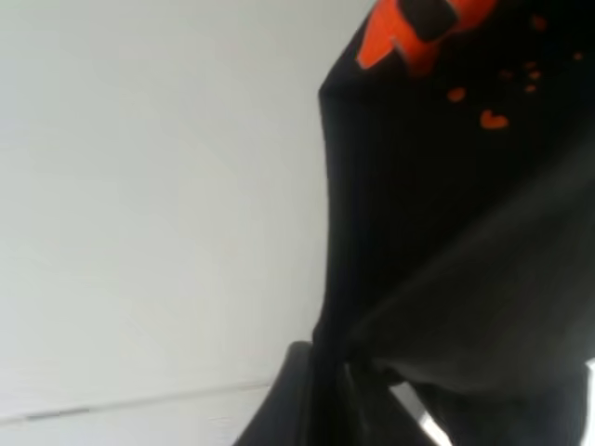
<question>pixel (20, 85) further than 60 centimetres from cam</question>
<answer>No.</answer>
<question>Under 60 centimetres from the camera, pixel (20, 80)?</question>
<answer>Yes.</answer>
